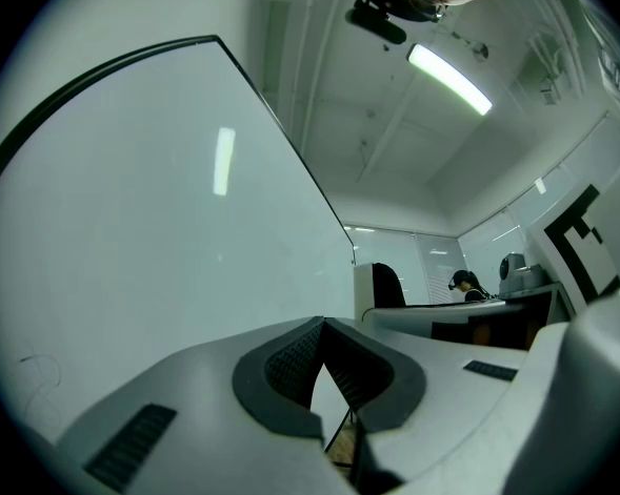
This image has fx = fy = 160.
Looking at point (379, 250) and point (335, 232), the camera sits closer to point (335, 232).
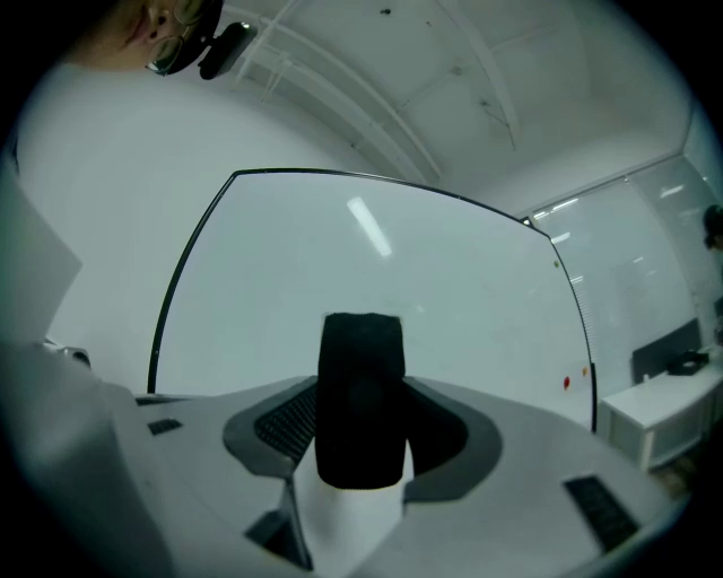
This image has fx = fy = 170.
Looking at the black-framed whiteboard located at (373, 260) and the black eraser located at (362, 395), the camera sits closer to the black eraser.
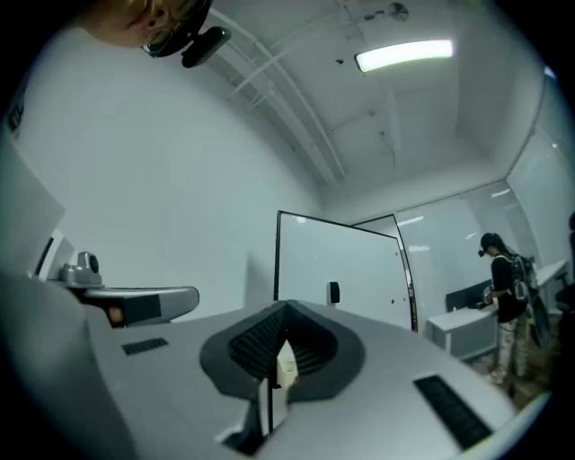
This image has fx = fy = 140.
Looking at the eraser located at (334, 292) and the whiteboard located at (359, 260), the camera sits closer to the eraser.
